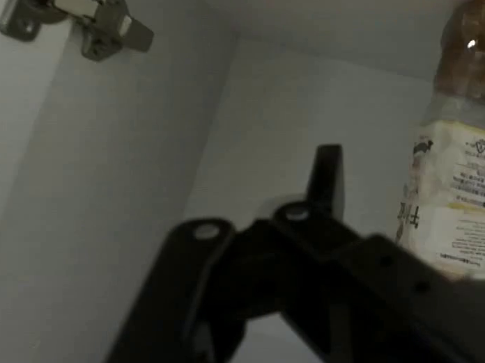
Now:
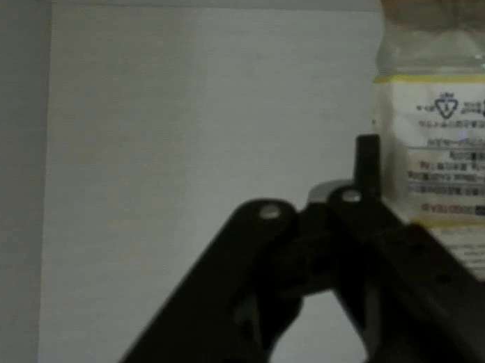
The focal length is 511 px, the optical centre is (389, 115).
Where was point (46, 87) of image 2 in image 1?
[224, 89]
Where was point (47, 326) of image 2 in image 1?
hidden
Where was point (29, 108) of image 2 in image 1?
[213, 101]
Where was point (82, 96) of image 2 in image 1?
[244, 100]
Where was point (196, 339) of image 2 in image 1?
on the gripper
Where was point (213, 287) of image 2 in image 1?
on the gripper
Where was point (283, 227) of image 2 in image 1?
on the gripper
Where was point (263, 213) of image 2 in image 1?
on the gripper
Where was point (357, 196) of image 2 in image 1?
on the gripper
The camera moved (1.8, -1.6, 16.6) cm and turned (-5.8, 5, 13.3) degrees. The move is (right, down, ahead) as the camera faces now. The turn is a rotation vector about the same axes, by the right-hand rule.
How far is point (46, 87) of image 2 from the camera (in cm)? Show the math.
In image 1: (224, 89)
Lens distortion: small
With the camera's turn undone = (224, 89) rotated by (5.8, -5, -13.3) degrees = (165, 81)
Shift in x = 165 - 46 = 119 px
Pixels from centre = 165 - 389 = -224 px
Depth = (focal length * move right - pixels from centre * move ahead) / shift = (511 * 1.8 - (-224) * 16.6) / 119 = (919.8 - (-3718.4)) / 119 = 4638.2 / 119 = 39.0 cm
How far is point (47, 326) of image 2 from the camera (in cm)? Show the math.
In image 1: hidden, so can't triangulate
Depth ≈ 39.6 cm
